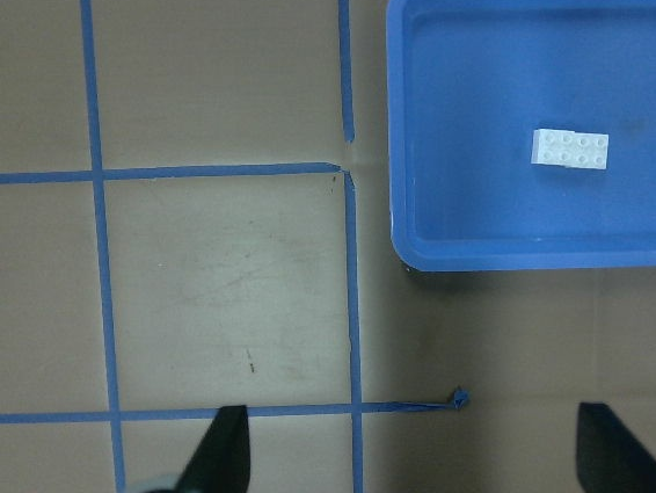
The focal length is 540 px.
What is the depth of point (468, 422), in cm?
53.5
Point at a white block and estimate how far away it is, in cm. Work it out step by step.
Position in the image: (560, 147)
Edges: (533, 145), (607, 152)
Span in pixels = √((607 - 533)² + (152 - 145)²) = 74 px
True span ≈ 6.8 cm
Distance from the camera = focal length · true span / span in pixels = 540 · 6.8 / 74 = 49.6 cm
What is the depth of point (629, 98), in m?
0.509
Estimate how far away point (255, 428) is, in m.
0.534
